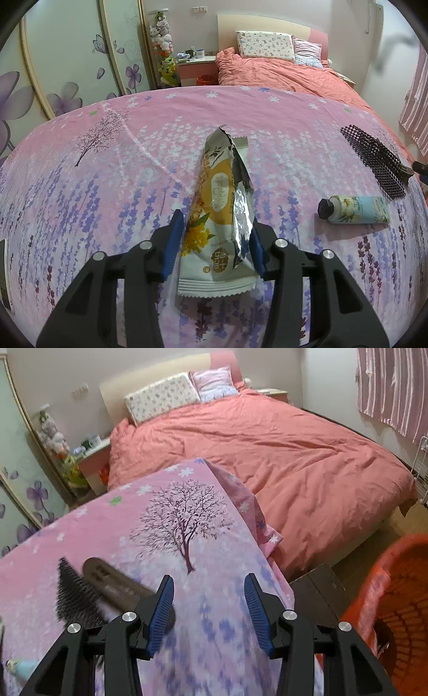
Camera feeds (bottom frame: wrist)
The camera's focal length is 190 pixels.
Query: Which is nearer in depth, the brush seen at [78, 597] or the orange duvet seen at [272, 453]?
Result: the brush
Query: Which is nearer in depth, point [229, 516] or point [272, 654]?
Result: point [272, 654]
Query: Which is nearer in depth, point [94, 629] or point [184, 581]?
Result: point [94, 629]
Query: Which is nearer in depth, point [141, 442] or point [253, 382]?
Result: point [141, 442]
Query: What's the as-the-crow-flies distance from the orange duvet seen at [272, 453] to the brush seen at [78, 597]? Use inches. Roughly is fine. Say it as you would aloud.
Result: thirty-two inches
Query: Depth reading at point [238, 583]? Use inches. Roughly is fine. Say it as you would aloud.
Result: six inches
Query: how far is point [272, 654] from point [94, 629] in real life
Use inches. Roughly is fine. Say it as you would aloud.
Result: three inches
